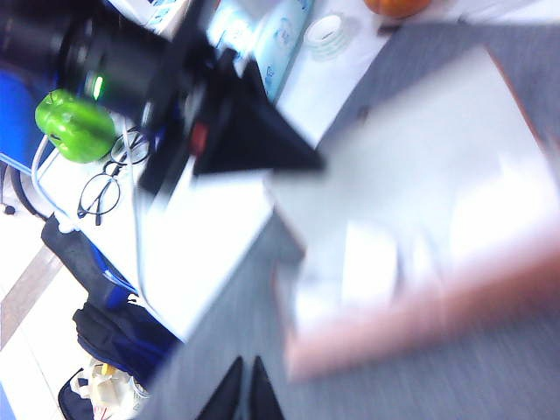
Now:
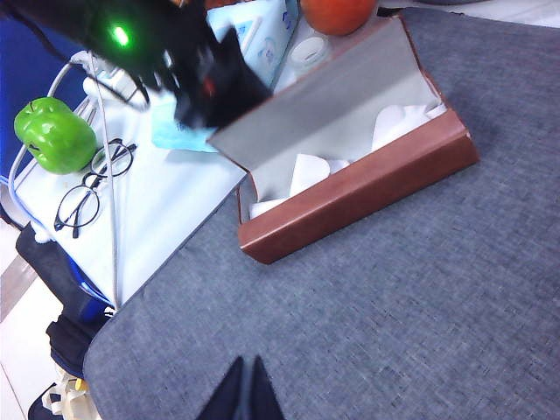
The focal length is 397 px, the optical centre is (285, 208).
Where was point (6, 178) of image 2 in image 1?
[29, 169]
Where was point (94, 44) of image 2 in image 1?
moved
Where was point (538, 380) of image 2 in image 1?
out of view
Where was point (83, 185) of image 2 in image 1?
[104, 173]
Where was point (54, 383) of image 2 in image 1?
[81, 368]
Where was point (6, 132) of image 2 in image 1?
[27, 123]
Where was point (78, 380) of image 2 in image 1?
[104, 365]
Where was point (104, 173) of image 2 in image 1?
[124, 161]
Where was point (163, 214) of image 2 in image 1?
[182, 200]
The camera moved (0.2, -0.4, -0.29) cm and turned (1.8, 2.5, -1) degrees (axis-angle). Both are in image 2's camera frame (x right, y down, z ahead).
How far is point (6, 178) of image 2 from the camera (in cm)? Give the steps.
Same point in image 1: (29, 169)
Lens distortion: small
Corrected for the turn = (29, 169) rotated by (-1.8, -2.5, 1) degrees = (5, 176)
Parallax in y = 176 − 178 = -2 px, too small to triangulate
Estimated depth ≈ 66.4 cm
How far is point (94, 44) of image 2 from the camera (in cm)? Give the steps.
Same point in image 1: it moved, so can't triangulate
Estimated depth ≈ 25.2 cm
